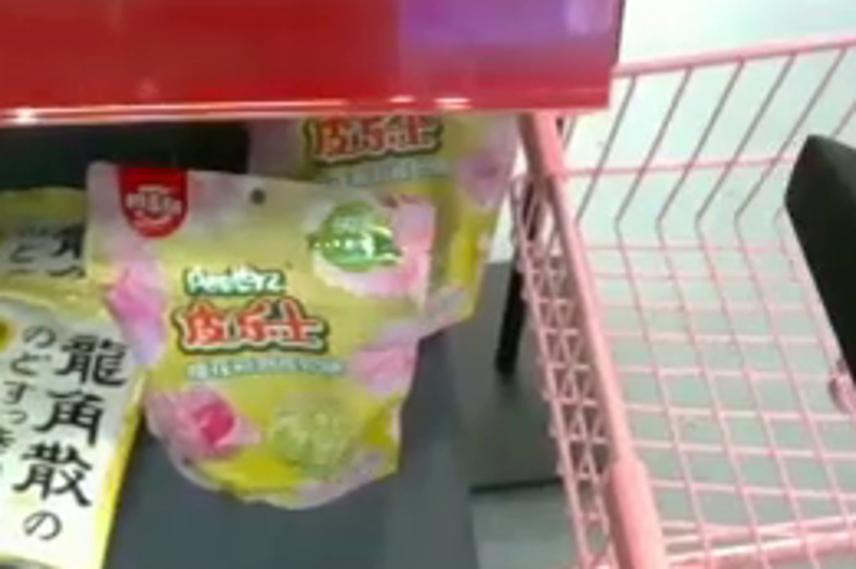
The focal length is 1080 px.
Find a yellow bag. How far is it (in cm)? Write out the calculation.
Location: (261, 274)
Edges: (118, 322), (412, 359)
Apparent size = sqrt((412 - 118)**2 + (359 - 322)**2) = 296 px
True size ~ 15.5 cm
Depth = focal length * true size / apparent size = 1080 * 15.5 / 296 = 56.6 cm
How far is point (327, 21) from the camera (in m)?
0.270
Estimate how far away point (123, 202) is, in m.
0.545
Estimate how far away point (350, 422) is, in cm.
59.0
